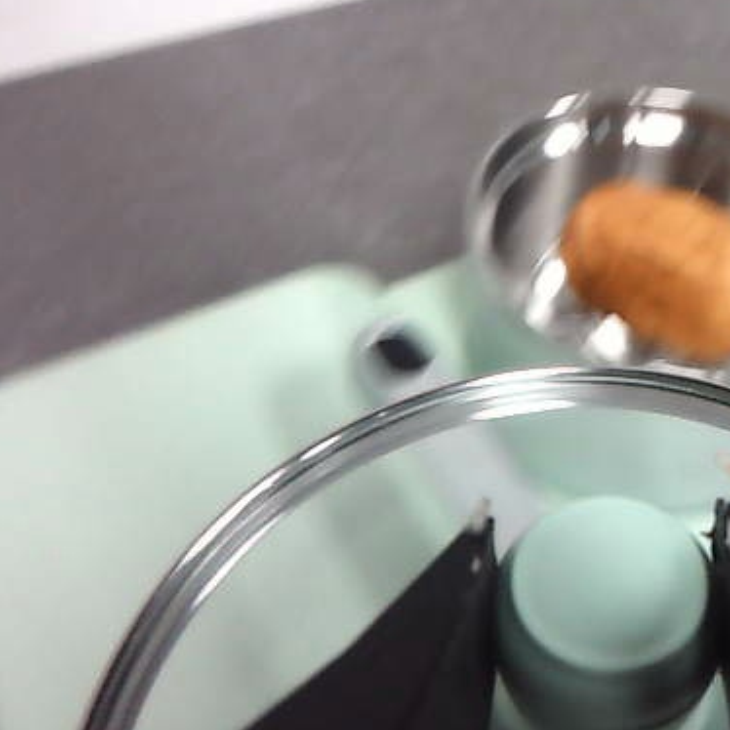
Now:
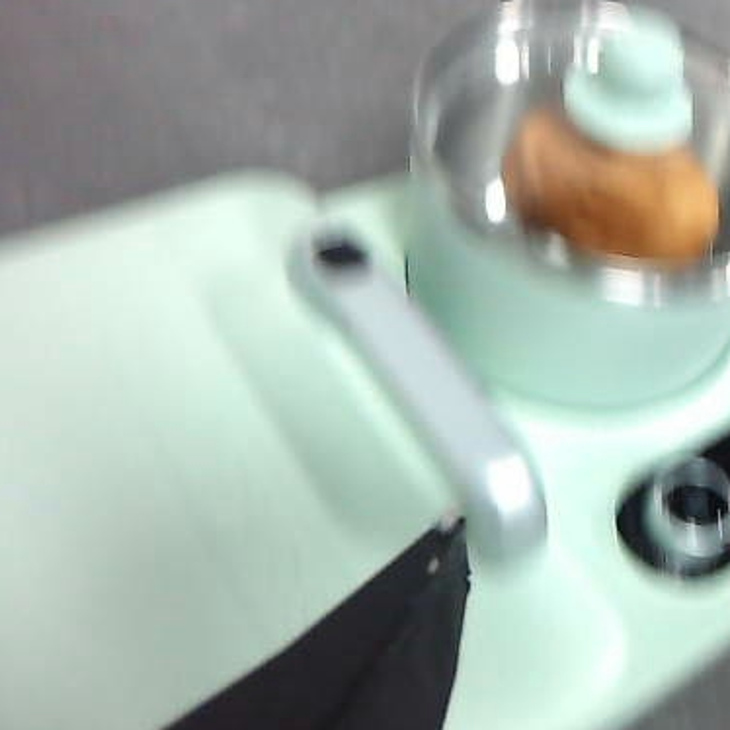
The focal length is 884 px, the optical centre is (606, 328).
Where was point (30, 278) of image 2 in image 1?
[98, 378]
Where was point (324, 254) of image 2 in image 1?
[381, 352]
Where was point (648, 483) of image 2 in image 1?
hidden
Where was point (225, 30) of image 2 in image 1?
[290, 107]
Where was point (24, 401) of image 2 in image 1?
[90, 506]
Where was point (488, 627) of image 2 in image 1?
out of view
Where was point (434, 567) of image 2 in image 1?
on the gripper
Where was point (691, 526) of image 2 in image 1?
out of view
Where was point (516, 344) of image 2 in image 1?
[573, 436]
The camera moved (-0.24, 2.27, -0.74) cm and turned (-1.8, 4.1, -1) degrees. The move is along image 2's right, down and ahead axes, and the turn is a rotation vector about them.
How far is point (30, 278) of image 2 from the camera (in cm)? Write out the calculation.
Same point in image 1: (98, 378)
Lens distortion: small
Corrected for the turn = (98, 378) rotated by (1.8, -4.1, 1) degrees = (10, 342)
Shift in y = 342 - 278 = 64 px
Pixels from centre = 342 - 328 = 14 px
Depth = (focal length * move down - pixels from centre * move ahead) / shift = (884 * 2.27 - 14 * (-0.74)) / 64 = (2006.68 - (-10.36)) / 64 = 2017.04 / 64 = 31.5 cm
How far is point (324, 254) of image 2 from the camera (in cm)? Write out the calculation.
Same point in image 1: (381, 352)
Lens distortion: small
Corrected for the turn = (381, 352) rotated by (1.8, -4.1, 1) degrees = (312, 320)
Shift in y = 320 - 254 = 66 px
Pixels from centre = 320 - 328 = -8 px
Depth = (focal length * move down - pixels from centre * move ahead) / shift = (884 * 2.27 - (-8) * (-0.74)) / 66 = (2006.68 - 5.92) / 66 = 2000.76 / 66 = 30.3 cm
